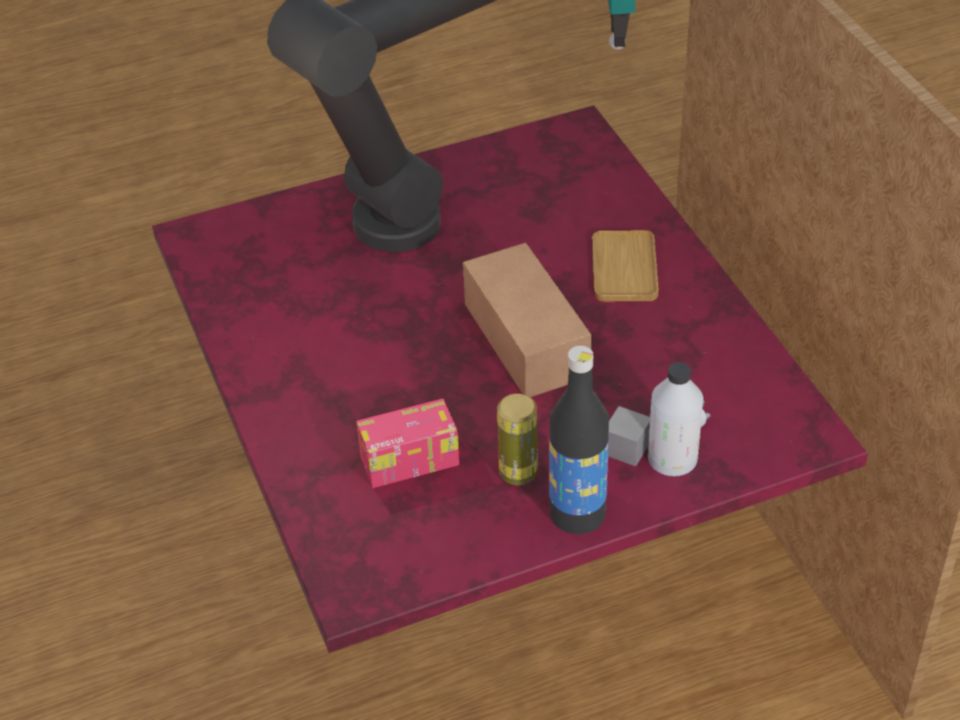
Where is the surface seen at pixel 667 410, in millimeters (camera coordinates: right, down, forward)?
(250, 67, 2212)

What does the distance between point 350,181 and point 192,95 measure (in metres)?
1.78

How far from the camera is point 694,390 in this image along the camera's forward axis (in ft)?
7.27

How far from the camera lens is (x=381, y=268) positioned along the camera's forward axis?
2618 millimetres

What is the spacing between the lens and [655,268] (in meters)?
2.58

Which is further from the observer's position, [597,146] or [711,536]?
[711,536]

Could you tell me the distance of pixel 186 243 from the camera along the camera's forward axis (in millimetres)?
2675

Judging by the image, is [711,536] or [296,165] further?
[296,165]

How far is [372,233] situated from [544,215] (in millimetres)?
286

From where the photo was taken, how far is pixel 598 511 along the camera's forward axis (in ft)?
7.25

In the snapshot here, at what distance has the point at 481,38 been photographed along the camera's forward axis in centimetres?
441.6

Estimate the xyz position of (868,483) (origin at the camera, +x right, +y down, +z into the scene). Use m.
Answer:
(0.644, 0.205, 2.752)

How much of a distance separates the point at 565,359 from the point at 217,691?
1.02m

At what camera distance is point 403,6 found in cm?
239.3

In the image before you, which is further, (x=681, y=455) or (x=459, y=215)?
(x=459, y=215)

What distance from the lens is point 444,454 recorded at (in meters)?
2.29

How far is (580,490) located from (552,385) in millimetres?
284

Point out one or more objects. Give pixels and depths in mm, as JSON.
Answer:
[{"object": "tray", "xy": [624, 266], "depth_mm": 2601}]
